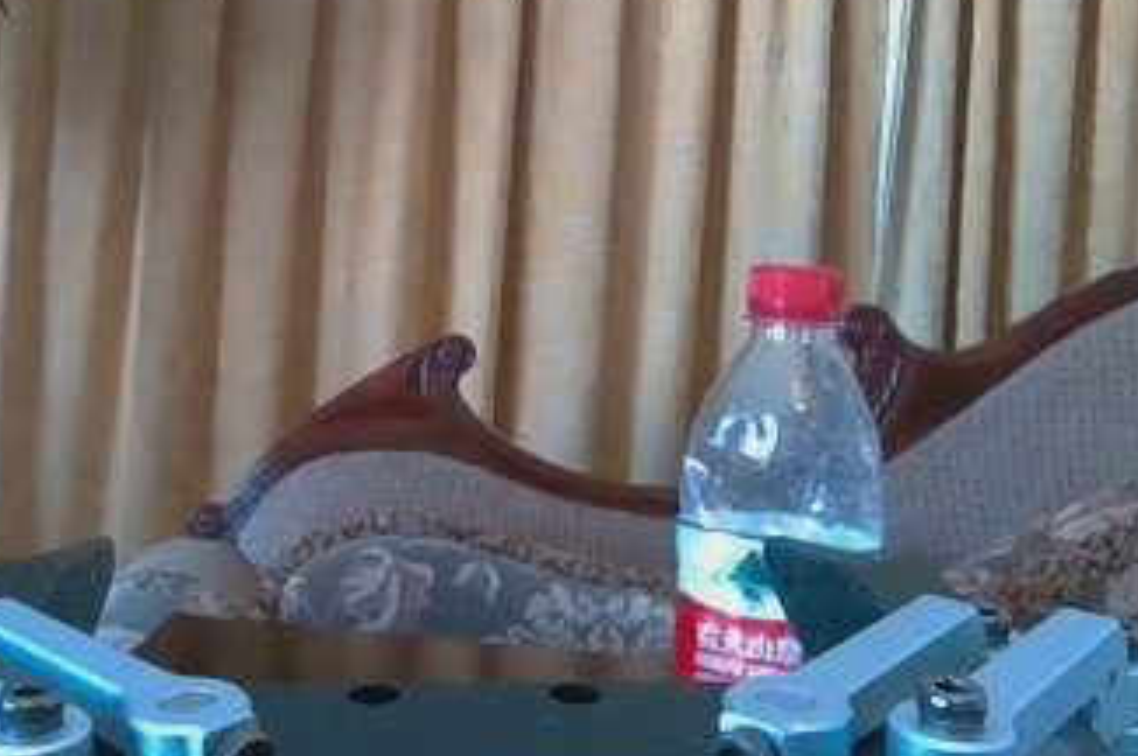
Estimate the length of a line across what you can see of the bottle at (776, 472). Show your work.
Actual size: about 6.1 cm
Opposite edges: (684, 472), (877, 472)
Apparent size = 877 - 684 = 193 px
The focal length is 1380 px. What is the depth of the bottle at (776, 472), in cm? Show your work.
Depth = focal length * actual size / apparent size = 1380 * 6.1 / 193 = 43.6 cm
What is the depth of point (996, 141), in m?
2.392
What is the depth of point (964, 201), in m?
2.375
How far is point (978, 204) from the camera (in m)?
2.379
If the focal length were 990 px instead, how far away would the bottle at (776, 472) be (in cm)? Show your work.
Depth = focal length * actual size / apparent size = 990 * 6.1 / 193 = 31.3 cm
